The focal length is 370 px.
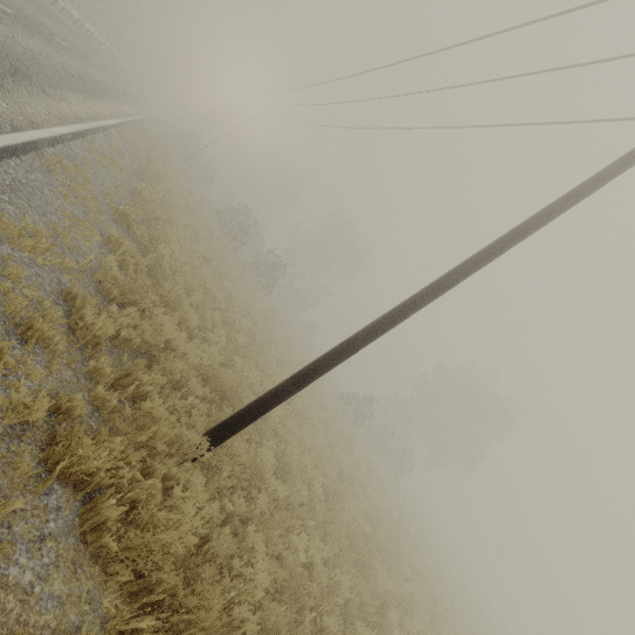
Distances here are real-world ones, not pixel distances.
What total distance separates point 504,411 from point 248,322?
34.1 meters

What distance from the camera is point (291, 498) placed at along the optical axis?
7758 mm

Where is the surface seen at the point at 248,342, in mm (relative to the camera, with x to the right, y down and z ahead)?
(-2275, 796, 12334)

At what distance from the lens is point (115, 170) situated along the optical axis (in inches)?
496

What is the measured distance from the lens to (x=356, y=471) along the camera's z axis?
660 inches

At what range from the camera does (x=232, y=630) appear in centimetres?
439

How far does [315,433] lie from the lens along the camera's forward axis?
1520cm

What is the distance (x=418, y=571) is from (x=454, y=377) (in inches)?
1018

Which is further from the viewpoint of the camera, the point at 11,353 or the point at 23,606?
the point at 11,353

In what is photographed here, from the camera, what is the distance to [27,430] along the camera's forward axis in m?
3.54

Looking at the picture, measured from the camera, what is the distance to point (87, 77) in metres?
17.4

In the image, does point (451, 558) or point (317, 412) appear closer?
point (317, 412)

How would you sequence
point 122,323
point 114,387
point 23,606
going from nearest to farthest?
point 23,606
point 114,387
point 122,323

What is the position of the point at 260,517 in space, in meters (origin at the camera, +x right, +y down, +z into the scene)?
(-0.94, 3.29, 6.22)

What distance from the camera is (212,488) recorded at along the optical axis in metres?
5.40

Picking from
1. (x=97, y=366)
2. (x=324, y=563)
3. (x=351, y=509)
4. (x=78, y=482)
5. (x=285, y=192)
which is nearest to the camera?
(x=78, y=482)

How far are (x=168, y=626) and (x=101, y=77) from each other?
2766 cm

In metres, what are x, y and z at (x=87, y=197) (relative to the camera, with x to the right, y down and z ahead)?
(-5.27, -2.76, 8.49)

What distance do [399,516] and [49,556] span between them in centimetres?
2081

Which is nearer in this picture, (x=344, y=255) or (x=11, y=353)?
(x=11, y=353)
